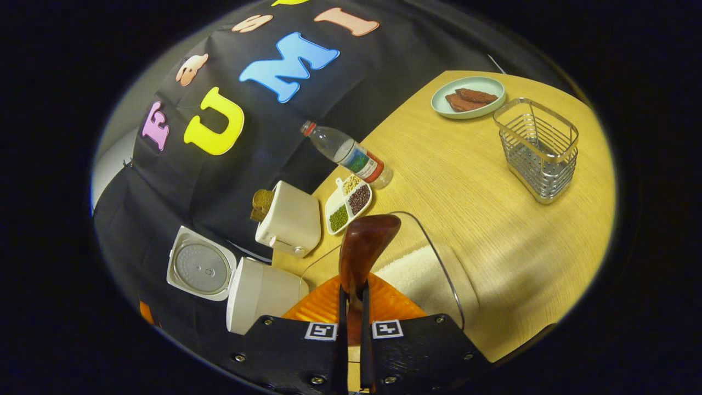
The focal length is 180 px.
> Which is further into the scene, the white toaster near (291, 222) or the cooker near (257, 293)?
Farther: the white toaster
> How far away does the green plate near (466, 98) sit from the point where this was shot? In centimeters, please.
It's 26.7 cm away.
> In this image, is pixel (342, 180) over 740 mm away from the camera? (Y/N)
N
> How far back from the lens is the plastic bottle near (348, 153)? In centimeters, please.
32.2 cm, roughly.
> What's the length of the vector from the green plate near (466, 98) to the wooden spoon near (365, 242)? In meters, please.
They're about 0.419 m apart.
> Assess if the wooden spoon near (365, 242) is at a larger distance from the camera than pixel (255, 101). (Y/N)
N
